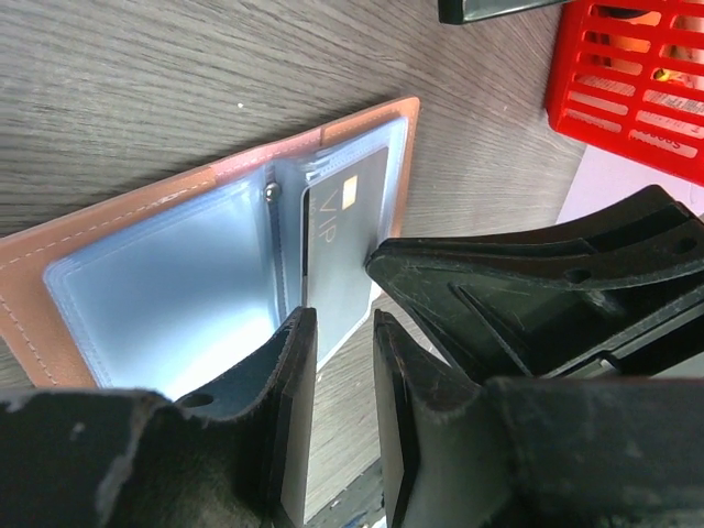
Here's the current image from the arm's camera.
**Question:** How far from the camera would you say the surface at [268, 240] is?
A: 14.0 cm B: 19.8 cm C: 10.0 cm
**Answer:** A: 14.0 cm

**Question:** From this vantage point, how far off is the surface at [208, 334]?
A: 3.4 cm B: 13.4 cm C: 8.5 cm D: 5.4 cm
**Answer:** B: 13.4 cm

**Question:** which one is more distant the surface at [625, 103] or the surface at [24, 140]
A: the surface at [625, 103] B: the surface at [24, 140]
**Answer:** A: the surface at [625, 103]

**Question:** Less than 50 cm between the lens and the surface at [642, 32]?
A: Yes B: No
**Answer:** A: Yes

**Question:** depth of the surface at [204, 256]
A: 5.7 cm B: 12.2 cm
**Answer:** B: 12.2 cm

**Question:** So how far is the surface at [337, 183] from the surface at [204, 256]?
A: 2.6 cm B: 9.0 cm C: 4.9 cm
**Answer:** C: 4.9 cm

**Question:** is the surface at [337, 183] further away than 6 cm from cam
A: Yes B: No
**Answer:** A: Yes

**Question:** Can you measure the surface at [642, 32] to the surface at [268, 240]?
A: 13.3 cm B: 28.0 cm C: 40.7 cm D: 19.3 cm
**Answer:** B: 28.0 cm

